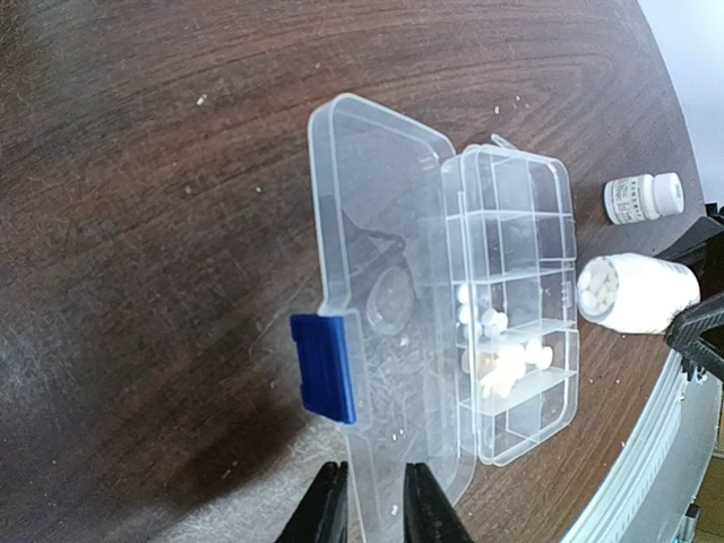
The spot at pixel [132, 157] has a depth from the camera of 8.9cm.
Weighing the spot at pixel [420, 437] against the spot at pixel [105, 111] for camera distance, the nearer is the spot at pixel [105, 111].
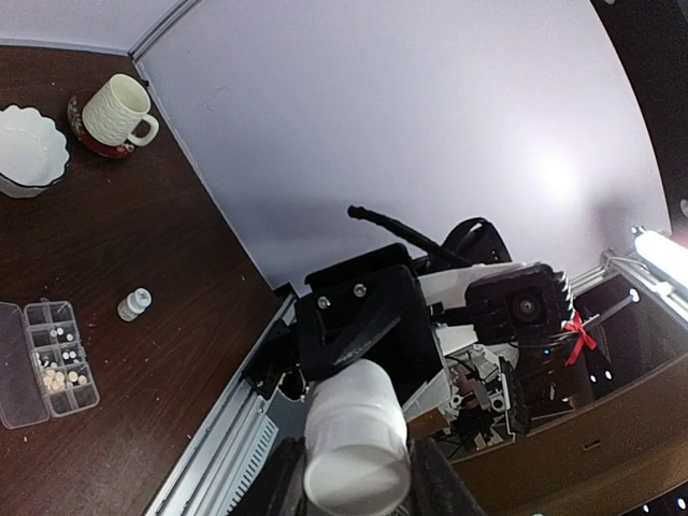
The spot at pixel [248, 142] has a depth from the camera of 74.8cm.
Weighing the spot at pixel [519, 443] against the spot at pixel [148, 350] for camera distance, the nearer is the spot at pixel [148, 350].
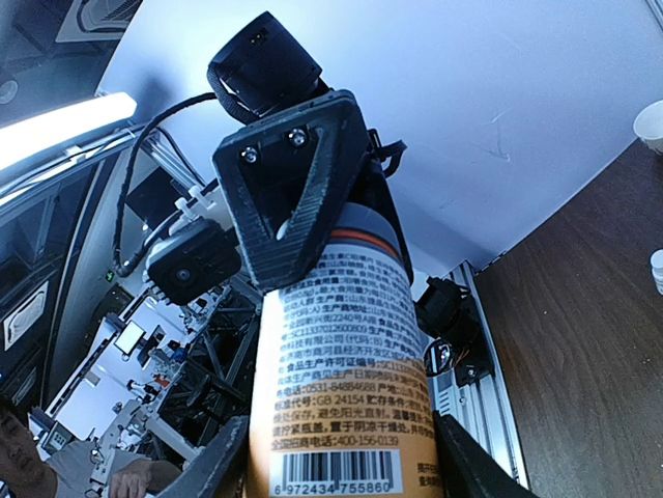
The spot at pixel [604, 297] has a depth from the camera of 40.2cm.
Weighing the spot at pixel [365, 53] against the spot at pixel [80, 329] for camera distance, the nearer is the spot at pixel [365, 53].
